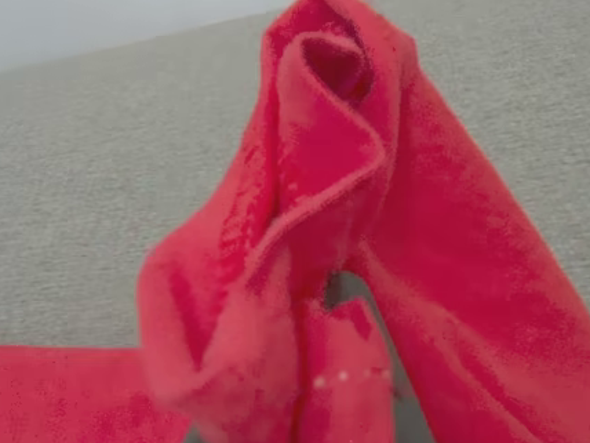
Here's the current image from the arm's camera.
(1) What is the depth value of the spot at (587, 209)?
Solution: 217 mm
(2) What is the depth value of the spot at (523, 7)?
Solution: 325 mm
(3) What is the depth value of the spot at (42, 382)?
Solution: 212 mm
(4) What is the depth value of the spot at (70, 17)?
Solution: 570 mm
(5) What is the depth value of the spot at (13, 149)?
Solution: 338 mm
